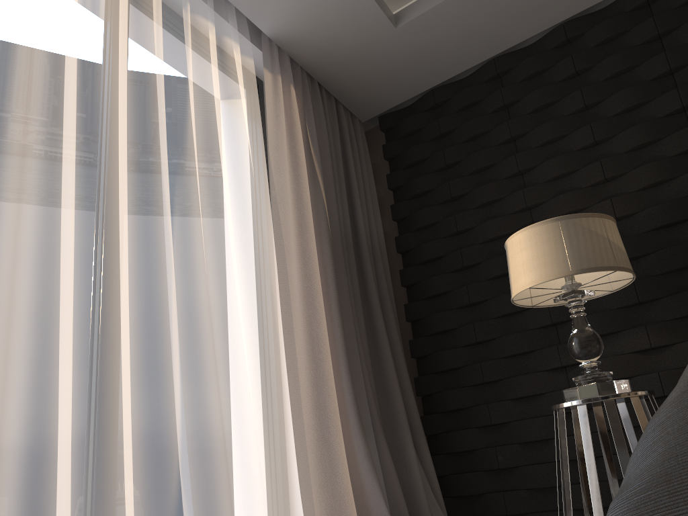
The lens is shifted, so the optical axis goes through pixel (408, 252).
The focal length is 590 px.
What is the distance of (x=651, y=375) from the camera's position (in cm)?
246

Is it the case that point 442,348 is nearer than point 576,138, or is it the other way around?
point 576,138

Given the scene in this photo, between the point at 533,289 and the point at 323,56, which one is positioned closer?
the point at 533,289

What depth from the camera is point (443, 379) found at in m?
3.04

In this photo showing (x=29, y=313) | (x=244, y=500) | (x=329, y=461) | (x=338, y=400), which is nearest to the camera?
(x=29, y=313)

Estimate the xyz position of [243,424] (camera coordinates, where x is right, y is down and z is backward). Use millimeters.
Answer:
(-575, 600, -2051)

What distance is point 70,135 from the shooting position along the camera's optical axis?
1.65 meters

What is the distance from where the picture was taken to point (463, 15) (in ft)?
9.54

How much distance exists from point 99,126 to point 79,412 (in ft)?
2.75

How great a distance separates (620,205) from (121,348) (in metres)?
2.10

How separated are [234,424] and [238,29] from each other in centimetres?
178

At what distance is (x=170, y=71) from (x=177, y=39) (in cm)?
15

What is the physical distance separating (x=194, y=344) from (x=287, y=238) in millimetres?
727

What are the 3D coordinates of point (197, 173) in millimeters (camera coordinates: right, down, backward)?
(-767, -288, -2148)

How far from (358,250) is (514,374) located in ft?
3.37

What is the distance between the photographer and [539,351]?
2.77 meters

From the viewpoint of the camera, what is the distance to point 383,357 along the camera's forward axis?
2892 millimetres

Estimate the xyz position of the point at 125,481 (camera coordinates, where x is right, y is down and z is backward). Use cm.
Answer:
(-73, 59, -153)

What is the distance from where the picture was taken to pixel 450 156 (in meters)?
3.27

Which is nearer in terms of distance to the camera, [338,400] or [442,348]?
[338,400]

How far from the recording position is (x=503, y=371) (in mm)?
2852

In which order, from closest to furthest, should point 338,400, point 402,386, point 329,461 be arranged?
point 329,461 < point 338,400 < point 402,386

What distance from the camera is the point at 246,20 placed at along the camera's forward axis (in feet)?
9.52
